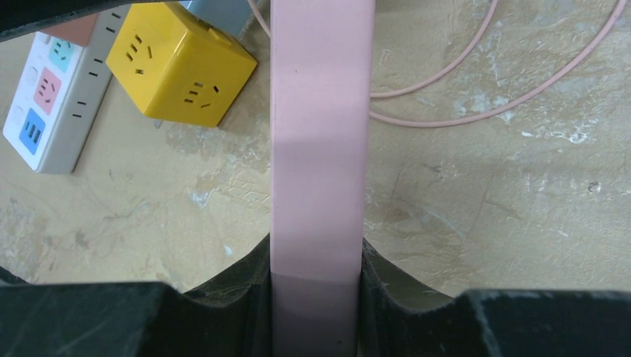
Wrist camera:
To put a marker next to the yellow block at [180, 65] on the side nearest the pink socket strip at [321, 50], should it go on the left or right of the yellow block at [180, 65] in the photo? right
The arm nudges the pink socket strip directly toward the yellow block at [180, 65]. In which image direction does the pink socket strip move, left or right? left
If a flash went off at the camera, which object would its light reach last, the yellow block at [180, 65] or the pink socket strip? the yellow block
Rebuilding this photo as paper cutout layers, should the yellow block at [180, 65] be placed behind the pink socket strip? yes
